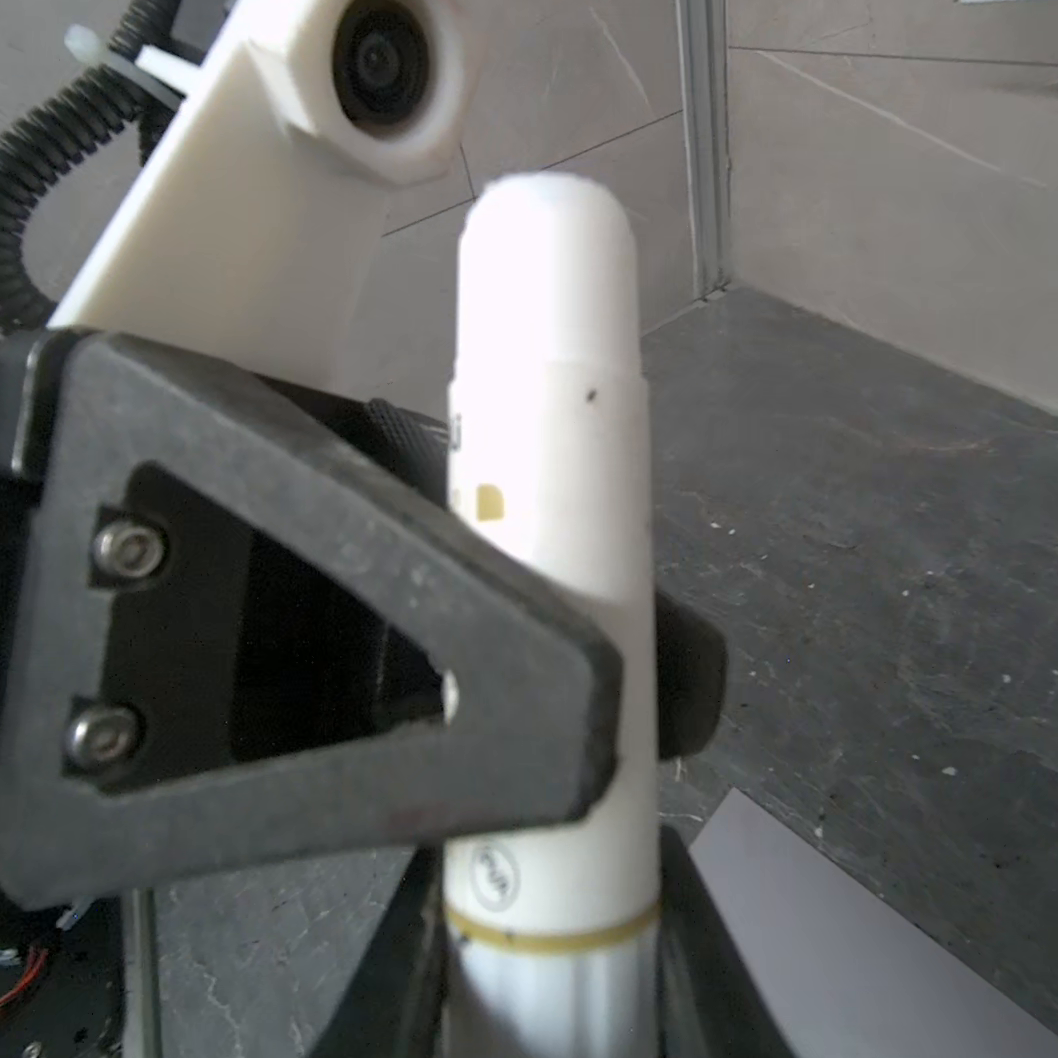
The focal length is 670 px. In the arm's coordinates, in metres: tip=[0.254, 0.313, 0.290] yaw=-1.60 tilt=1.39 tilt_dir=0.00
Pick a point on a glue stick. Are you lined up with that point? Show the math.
Glue stick: at (553, 452)
Where the gripper would land, going straight down: (550, 855)
Offset right in the picture ≈ 0.011 m
Offset up in the picture ≈ 0.016 m
Picture right, in the arm's axes = (cos(yaw), sin(yaw)) = (cos(-1.60), sin(-1.60)) = (-0.029, -1.000)
Picture up, in the arm's axes = (-sin(yaw), cos(yaw)) = (1.000, -0.029)
Move = offset right × picture right + offset up × picture up = 0.011 × (-0.029, -1.000) + 0.016 × (1.000, -0.029) = (0.016, -0.011) m
New position = tip + move = (0.254, 0.313) + (0.016, -0.011) = (0.270, 0.302) m
Length of the move = √(0.016² + (-0.011)²) = 0.019 m
Lined up (within 0.02 m)? 0.019 < 0.02, so yes
